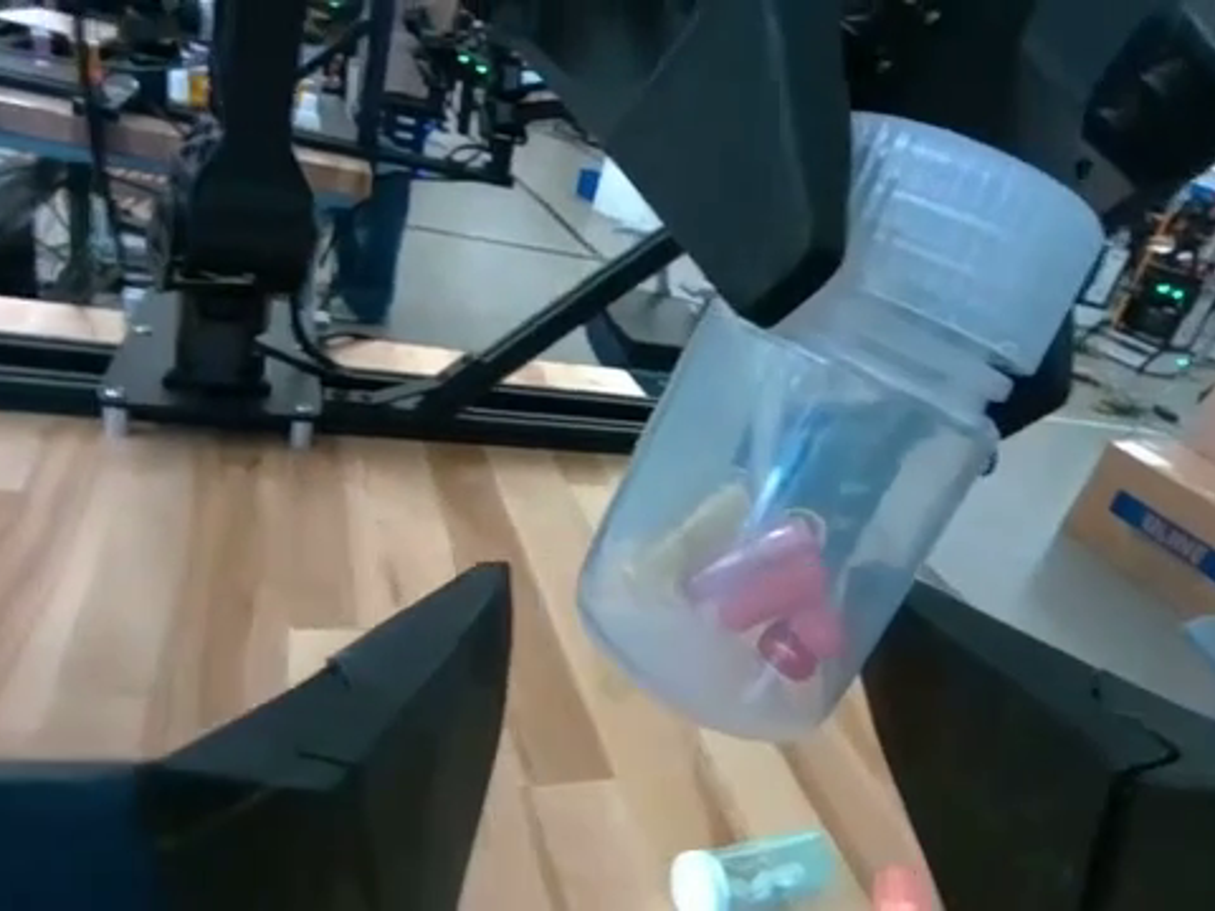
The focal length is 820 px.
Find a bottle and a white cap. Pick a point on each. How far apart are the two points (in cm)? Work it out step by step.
Bottle: at (816, 444), depth ~ 8.4 cm
White cap: at (699, 869), depth ~ 30.2 cm
Difference in the image plane ~ 15.3 cm
Depth difference = 30.2 - 8.4 = 21.8 cm
Distance = sqrt(difference in the image plane**2 + depth difference**2) = sqrt(15.3**2 + 21.8**2) = 26.6 cm
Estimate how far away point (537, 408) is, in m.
0.661
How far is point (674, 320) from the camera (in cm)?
255.3
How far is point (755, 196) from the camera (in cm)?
8.5
